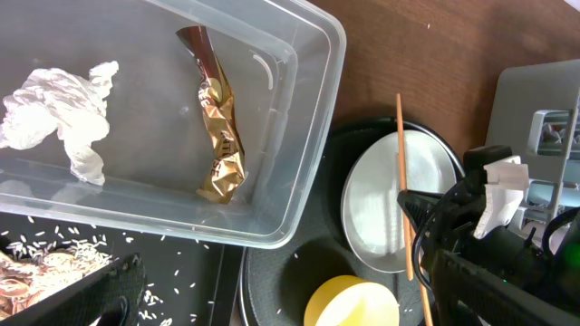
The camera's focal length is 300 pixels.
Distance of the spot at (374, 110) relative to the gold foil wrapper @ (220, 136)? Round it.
20 cm.
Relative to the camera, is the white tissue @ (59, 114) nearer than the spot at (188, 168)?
Yes.
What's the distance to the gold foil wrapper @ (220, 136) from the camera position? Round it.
28 cm.
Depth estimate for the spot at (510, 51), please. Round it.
47 cm.
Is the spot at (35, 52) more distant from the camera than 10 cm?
Yes.
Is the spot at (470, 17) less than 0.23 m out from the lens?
No.
